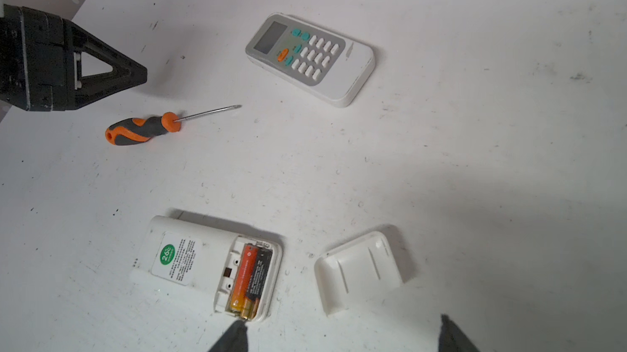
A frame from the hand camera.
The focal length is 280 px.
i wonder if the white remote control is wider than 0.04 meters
yes

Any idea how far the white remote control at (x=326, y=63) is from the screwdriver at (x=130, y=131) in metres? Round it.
The real-world distance between the white remote control at (x=326, y=63) and the screwdriver at (x=130, y=131) is approximately 0.21 meters.

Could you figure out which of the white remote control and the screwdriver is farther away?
Of the white remote control and the screwdriver, the more distant from the viewpoint is the screwdriver.

